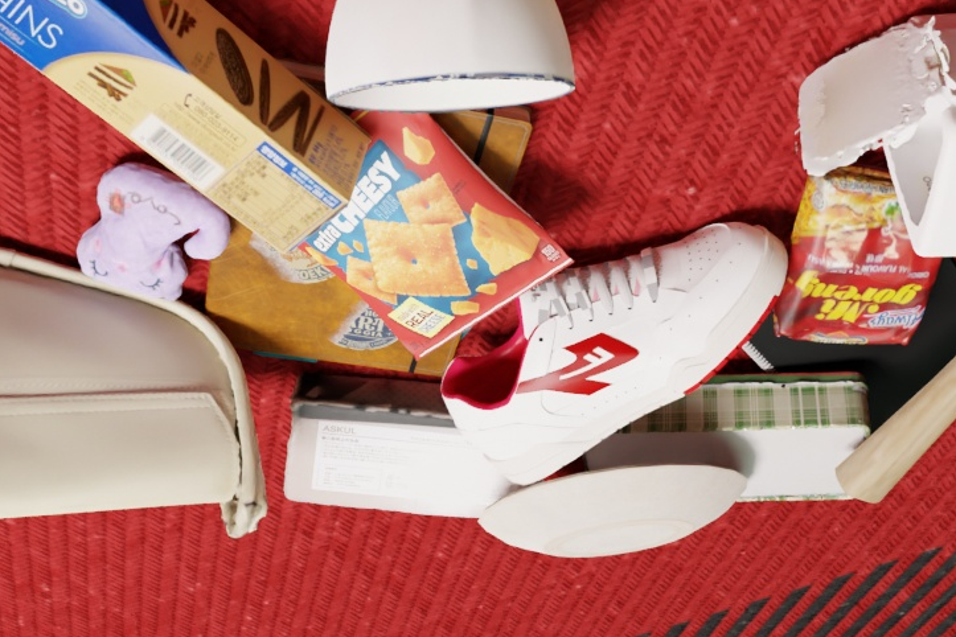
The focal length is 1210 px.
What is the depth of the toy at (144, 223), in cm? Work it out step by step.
Edges: (96, 196), (228, 240)
Physical size across the view ≈ 8.1 cm
Size in the image = √((228 − 96)² + (240 − 196)²) = 139 px
Distance = focal length × physical size ÷ size in the image = 1210 × 8.1 ÷ 139 = 70.5 cm
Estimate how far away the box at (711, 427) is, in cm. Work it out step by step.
Edges: (589, 451), (853, 451)
Physical size across the view ≈ 19.0 cm
Size in the image = 853 − 589 = 264 px
Distance = focal length × physical size ÷ size in the image = 1210 × 19.0 ÷ 264 = 87.1 cm
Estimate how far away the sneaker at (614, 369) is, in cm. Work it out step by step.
Edges: (459, 430), (779, 239)
Physical size across the view ≈ 23.1 cm
Size in the image = √((779 − 459)² + (430 − 239)²) = 373 px
Distance = focal length × physical size ÷ size in the image = 1210 × 23.1 ÷ 373 = 74.9 cm
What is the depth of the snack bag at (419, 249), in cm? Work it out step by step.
Edges: (358, 113), (531, 286)
Physical size across the view ≈ 13.9 cm
Size in the image = √((531 − 358)² + (286 − 113)²) = 245 px
Distance = focal length × physical size ÷ size in the image = 1210 × 13.9 ÷ 245 = 68.6 cm
